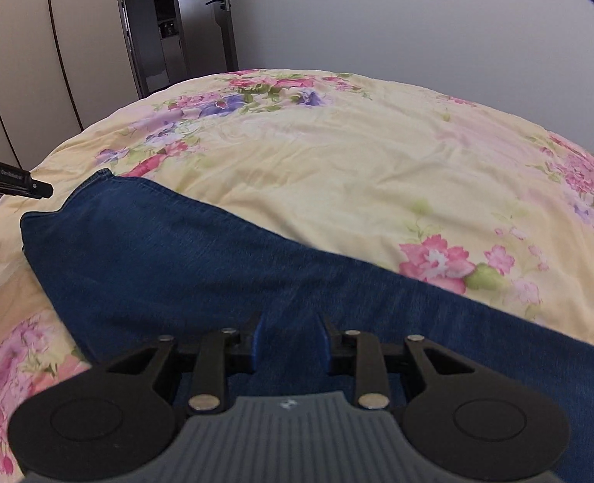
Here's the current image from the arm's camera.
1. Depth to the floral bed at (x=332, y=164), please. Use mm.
327 millimetres
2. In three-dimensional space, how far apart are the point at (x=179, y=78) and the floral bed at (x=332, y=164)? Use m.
4.052 metres
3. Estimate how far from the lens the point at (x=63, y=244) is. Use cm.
24.9 centimetres
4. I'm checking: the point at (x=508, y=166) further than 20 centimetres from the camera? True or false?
True
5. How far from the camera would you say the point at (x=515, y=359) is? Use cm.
14.5 centimetres
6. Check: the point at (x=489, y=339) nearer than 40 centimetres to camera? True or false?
True
